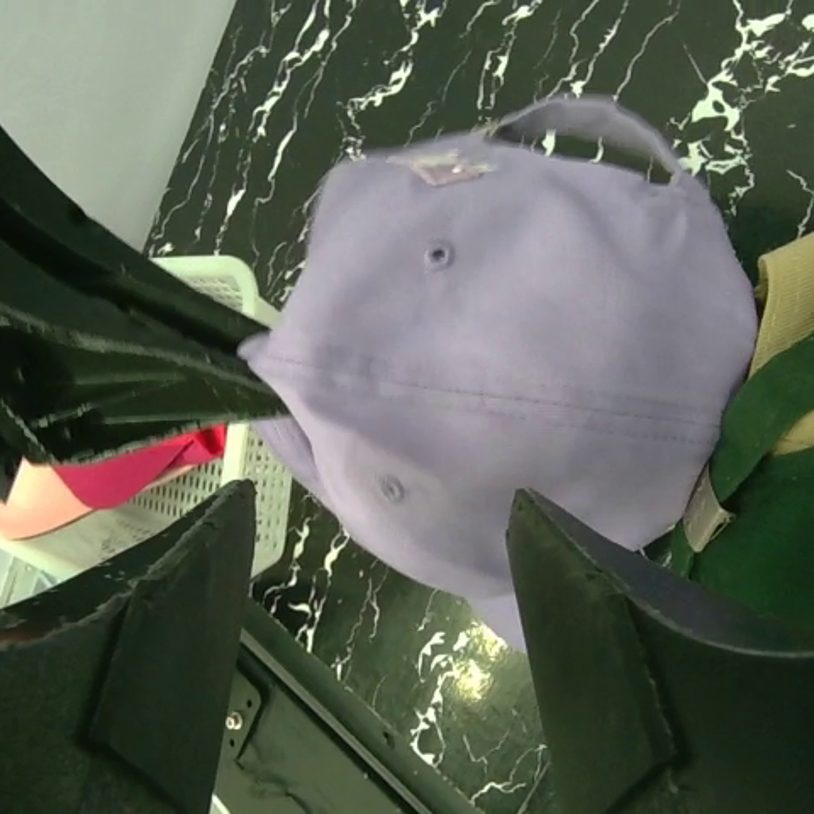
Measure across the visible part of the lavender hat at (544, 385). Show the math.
Actual size ~ 14.3 cm
Opposite edges: (357, 161), (664, 529)
Apparent size = sqrt((664 - 357)**2 + (529 - 161)**2) = 479 px
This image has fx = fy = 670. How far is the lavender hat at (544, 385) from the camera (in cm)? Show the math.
Depth = focal length * actual size / apparent size = 670 * 14.3 / 479 = 20.0 cm
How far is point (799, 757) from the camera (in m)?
0.05
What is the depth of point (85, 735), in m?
0.07
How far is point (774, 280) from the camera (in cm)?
17.7
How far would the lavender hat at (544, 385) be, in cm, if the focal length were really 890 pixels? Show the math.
Depth = focal length * actual size / apparent size = 890 * 14.3 / 479 = 26.6 cm
